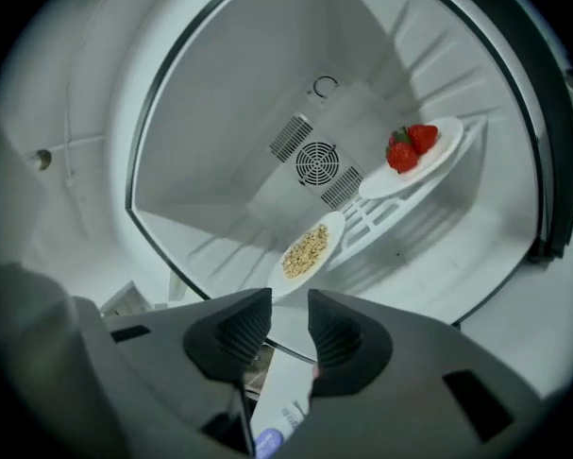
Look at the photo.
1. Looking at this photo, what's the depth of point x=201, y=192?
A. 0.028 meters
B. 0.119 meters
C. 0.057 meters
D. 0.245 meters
D
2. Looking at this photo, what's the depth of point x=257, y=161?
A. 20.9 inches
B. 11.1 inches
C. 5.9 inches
B
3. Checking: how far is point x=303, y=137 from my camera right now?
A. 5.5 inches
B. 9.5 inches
B
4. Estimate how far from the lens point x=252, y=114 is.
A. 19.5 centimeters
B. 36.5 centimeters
A
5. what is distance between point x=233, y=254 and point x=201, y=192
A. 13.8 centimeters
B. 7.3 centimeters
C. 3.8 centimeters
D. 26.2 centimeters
A
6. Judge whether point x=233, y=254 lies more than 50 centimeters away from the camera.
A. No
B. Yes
A
